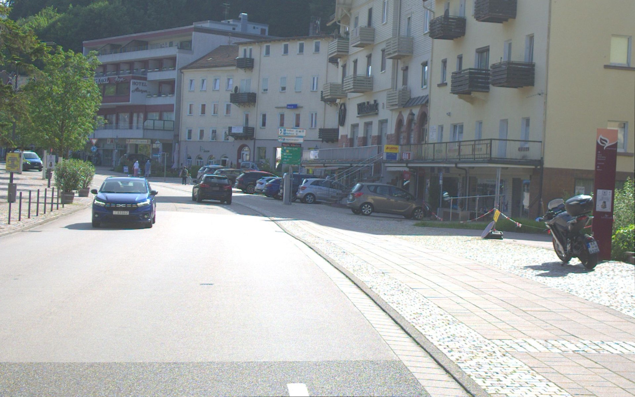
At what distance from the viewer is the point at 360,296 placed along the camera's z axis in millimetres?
15238

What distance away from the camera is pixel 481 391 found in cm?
846

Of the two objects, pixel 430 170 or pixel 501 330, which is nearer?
pixel 501 330

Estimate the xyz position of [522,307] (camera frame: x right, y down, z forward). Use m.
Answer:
(2.58, 1.40, 14.13)

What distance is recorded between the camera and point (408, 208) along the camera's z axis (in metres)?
54.7

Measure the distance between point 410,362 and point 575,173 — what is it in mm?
40497

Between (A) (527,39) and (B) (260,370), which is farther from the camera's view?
(A) (527,39)

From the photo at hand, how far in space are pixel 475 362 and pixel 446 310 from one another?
4.07m

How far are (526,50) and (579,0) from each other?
4420 mm

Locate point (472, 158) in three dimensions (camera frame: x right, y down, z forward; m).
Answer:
(7.18, -1.63, 51.75)

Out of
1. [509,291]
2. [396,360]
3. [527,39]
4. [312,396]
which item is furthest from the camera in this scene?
[527,39]

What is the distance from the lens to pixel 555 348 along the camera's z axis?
35.3 feet

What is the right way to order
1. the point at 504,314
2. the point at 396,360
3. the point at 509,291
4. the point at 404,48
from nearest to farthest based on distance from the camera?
the point at 396,360
the point at 504,314
the point at 509,291
the point at 404,48

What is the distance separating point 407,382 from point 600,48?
42596 millimetres

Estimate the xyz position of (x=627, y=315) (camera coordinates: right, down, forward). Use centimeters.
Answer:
(376, 144, 1366)

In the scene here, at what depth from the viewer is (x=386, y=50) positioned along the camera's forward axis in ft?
255

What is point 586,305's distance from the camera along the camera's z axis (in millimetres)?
14590

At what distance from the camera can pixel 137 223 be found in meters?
35.7

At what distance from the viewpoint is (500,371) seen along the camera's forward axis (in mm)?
9366

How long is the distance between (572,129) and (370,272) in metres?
31.3

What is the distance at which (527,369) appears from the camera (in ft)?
31.1

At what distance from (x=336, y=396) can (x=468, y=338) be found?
3.55 metres

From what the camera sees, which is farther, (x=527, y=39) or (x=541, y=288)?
(x=527, y=39)
